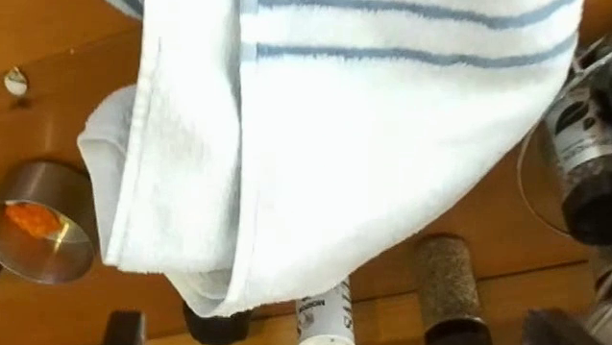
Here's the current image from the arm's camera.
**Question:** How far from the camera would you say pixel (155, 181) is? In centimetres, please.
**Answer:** Looks like 34.5 cm.

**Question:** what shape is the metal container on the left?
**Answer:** round, like a short cylinder

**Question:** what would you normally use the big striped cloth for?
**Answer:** drying things

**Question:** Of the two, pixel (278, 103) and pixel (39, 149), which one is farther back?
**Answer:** Pixel (39, 149) is further away.

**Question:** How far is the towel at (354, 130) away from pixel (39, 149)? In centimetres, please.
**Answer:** My estimate is 22.5 cm.

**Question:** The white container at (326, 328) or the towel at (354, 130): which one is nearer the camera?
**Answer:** The towel sits closer.

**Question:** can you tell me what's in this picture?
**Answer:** a white towel with blue-grey stripes hangs over a wooden surface, with a metal container holding something orange on the left and several jars or bottles around it.

